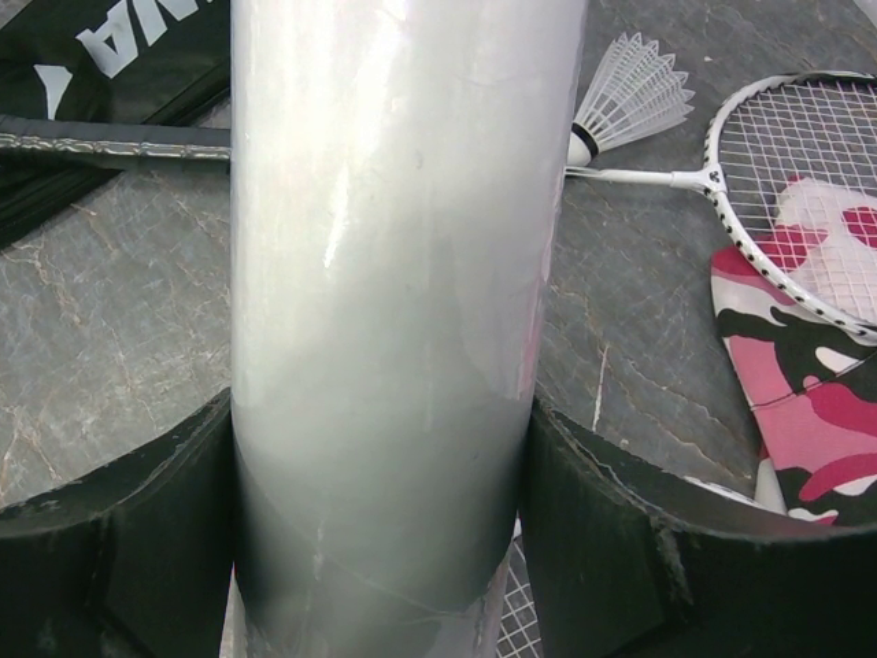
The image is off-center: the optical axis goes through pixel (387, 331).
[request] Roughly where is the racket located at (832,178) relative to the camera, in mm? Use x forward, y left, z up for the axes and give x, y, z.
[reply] (366, -278, 95)
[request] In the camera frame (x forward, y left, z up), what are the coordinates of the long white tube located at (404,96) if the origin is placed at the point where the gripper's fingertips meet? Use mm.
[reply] (-64, -4, 51)
